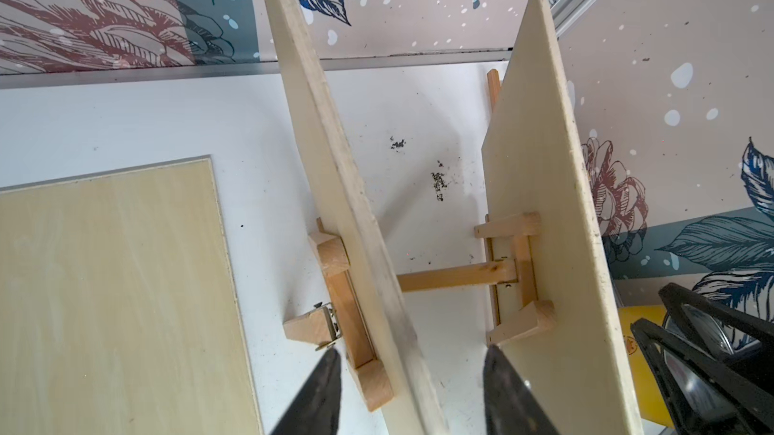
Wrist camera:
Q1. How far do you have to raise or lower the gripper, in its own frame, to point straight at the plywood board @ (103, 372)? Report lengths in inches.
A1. 8.1 down

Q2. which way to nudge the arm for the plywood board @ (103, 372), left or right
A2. left

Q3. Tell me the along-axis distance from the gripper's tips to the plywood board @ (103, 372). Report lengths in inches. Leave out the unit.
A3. 5.3

